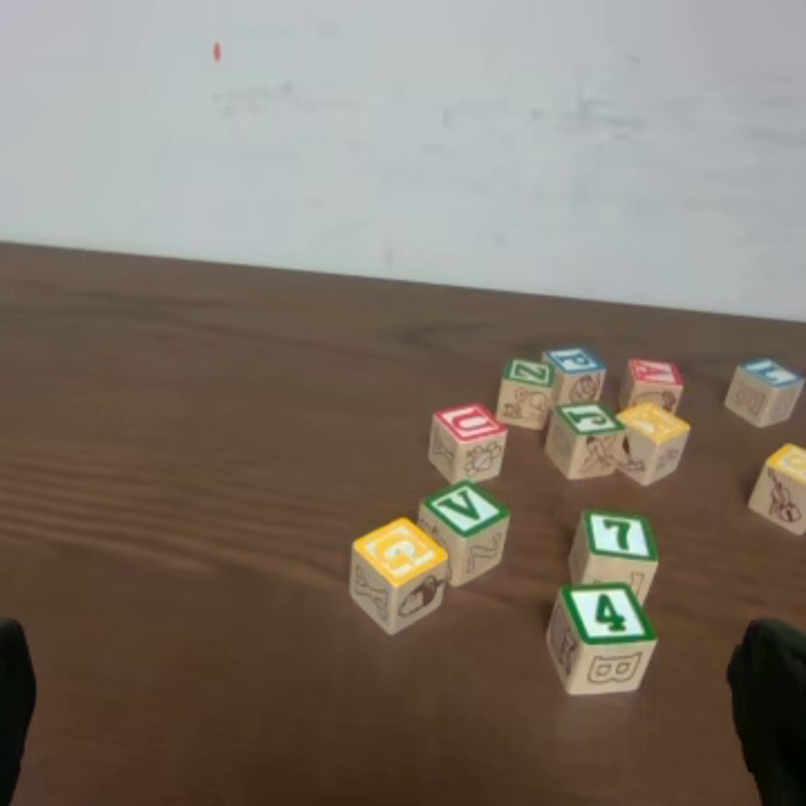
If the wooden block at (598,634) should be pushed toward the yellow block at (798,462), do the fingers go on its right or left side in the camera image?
left
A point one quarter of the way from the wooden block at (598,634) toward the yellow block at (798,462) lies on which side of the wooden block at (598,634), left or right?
right
